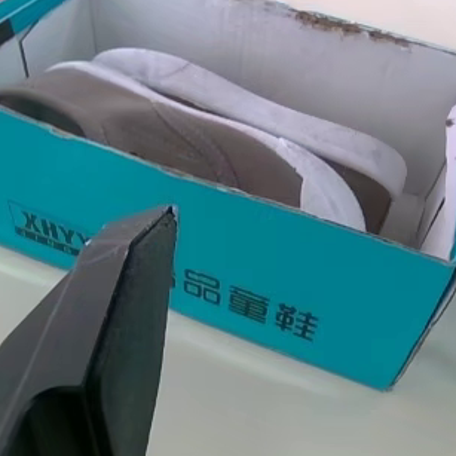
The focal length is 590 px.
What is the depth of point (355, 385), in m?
0.244
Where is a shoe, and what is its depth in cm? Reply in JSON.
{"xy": [86, 100], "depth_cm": 23.3}
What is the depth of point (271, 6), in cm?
28.4
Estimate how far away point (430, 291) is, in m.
0.190
